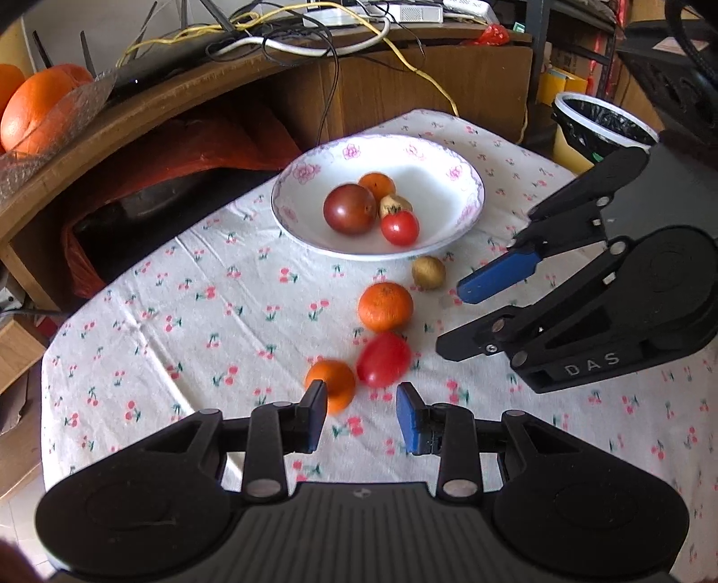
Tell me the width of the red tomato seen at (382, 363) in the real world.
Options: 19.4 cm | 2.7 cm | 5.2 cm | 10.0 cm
2.7 cm
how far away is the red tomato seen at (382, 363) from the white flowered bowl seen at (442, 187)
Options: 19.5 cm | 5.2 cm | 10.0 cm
19.5 cm
